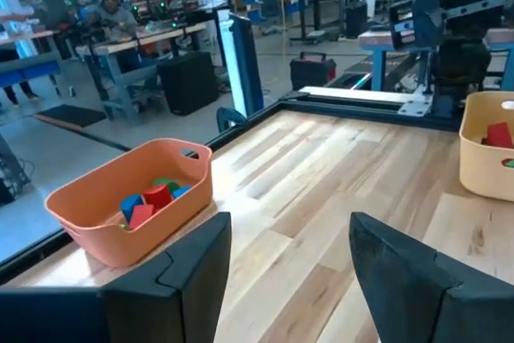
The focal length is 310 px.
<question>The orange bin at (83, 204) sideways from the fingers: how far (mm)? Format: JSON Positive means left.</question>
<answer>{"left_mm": 271}</answer>
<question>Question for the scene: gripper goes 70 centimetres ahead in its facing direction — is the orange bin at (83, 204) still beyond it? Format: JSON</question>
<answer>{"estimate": false}</answer>
